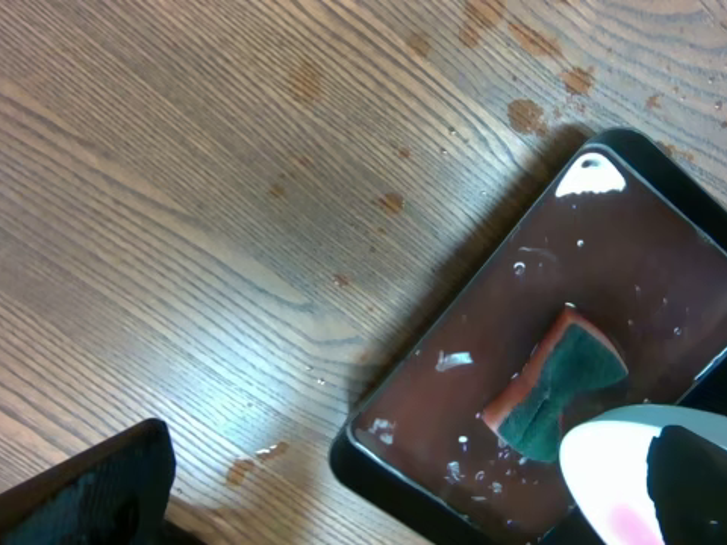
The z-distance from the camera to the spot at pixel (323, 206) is 31.2 centimetres.
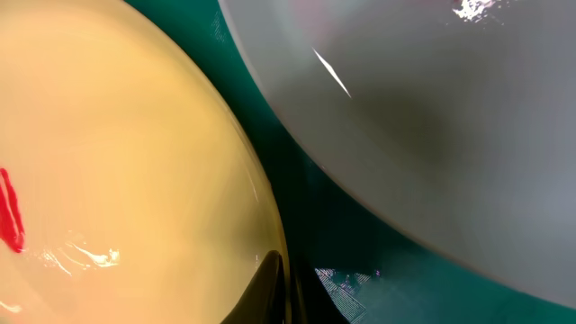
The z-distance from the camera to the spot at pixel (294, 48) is 8.7 centimetres.
